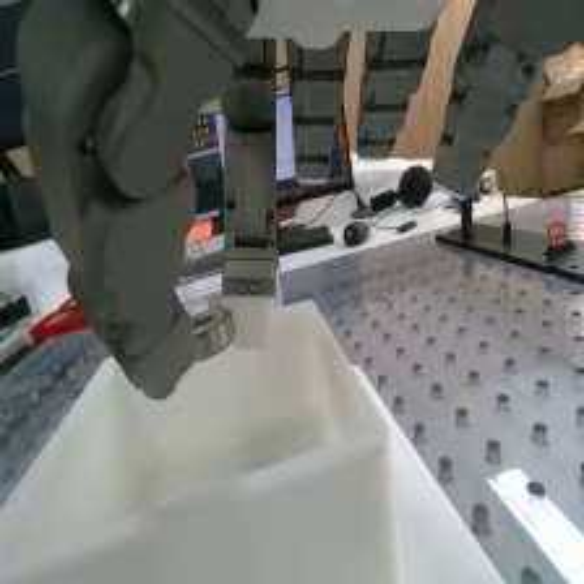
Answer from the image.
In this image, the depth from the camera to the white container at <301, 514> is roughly 3.8 in.
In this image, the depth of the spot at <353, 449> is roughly 3.8 in.
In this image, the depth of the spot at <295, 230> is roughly 44.2 in.
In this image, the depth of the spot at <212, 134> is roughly 43.5 in.
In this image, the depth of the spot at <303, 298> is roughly 16.0 in.
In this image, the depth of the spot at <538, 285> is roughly 12.0 in.
